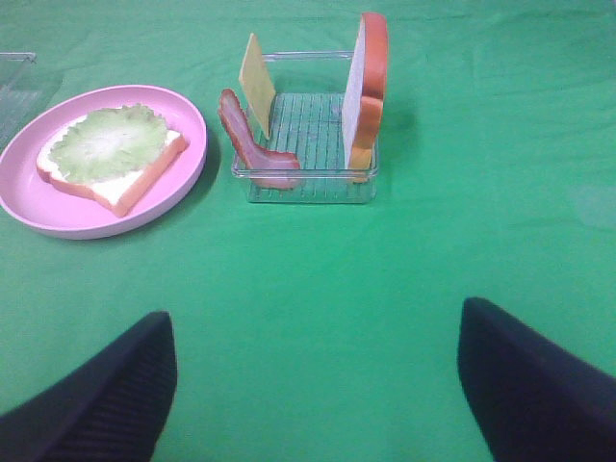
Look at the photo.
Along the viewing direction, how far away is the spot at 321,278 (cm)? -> 40.7cm
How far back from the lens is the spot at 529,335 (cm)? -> 9.7cm
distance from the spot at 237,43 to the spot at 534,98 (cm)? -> 37.9cm
